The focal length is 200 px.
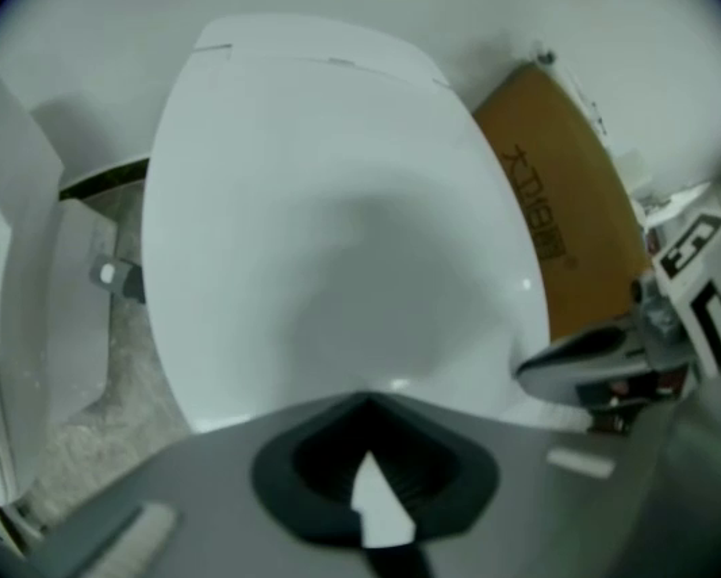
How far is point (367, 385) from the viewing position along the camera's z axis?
0.400 ft

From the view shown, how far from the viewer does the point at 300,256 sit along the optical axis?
0.415ft

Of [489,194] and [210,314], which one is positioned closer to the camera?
[210,314]

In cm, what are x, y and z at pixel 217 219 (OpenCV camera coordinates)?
(-9.5, -4.6, 11.6)

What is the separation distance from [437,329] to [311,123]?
0.196 metres

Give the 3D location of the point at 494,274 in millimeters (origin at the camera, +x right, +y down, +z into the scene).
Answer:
(124, -14, 168)

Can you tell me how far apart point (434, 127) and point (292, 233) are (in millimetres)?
200

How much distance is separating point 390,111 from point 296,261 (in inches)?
7.18

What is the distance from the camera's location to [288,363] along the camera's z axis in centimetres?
11.4

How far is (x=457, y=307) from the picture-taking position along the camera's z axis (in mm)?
148

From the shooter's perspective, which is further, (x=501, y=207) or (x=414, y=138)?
(x=501, y=207)

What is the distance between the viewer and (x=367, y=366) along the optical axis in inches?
4.89

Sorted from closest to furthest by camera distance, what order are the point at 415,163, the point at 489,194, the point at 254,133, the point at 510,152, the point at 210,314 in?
the point at 210,314
the point at 254,133
the point at 415,163
the point at 489,194
the point at 510,152

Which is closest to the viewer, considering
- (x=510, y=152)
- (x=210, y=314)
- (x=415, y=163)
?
(x=210, y=314)

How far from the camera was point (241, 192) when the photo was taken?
0.123 metres

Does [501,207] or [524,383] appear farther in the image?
[501,207]

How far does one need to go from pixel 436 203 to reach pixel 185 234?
184 millimetres

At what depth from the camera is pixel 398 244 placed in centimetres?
14.4

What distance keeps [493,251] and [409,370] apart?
13.9 centimetres

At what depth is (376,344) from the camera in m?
0.128

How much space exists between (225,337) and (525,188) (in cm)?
70.1

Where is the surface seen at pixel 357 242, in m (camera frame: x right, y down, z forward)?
(-0.002, -0.031, 0.137)

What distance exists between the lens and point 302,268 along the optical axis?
126 millimetres
